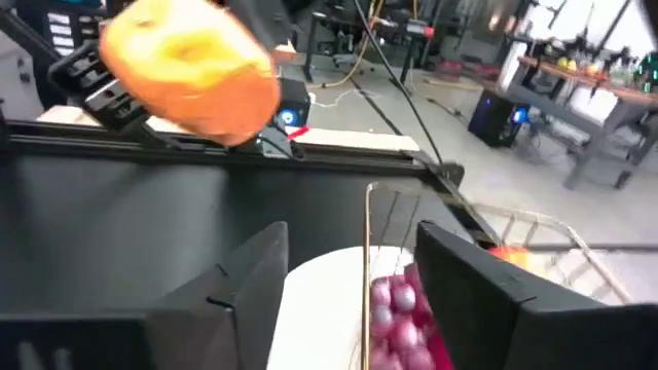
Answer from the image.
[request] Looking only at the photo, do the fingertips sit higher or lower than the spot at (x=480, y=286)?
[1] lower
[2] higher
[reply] [2]
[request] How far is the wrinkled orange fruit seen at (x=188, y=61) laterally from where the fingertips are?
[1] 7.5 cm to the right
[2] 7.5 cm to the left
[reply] [2]
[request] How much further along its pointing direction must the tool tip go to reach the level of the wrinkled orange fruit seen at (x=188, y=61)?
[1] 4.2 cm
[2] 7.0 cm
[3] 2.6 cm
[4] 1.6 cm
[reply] [2]
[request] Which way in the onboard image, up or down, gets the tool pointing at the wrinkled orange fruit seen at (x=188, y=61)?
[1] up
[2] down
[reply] [1]
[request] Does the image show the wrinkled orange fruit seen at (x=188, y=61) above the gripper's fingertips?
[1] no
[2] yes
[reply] [2]
